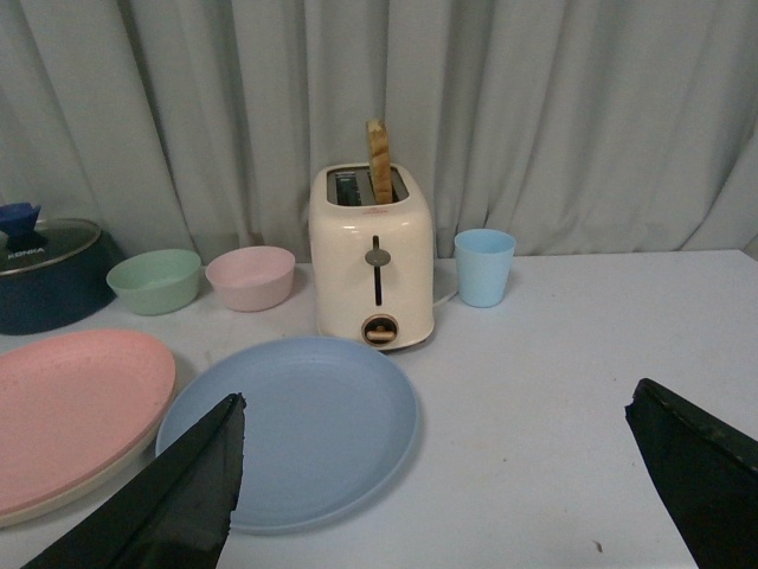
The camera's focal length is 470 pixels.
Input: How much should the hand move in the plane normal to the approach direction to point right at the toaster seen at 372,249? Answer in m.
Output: left 0.016 m; down 0.128 m
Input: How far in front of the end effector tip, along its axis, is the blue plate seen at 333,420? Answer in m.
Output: 0.248 m
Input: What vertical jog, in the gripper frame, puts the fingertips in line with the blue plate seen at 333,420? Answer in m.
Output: down 0.259 m
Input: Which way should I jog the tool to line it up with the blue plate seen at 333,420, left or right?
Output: left
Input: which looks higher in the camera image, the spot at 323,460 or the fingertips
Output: the fingertips
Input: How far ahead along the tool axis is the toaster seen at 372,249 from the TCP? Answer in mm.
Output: 346 mm
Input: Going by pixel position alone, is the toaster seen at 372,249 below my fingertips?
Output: no
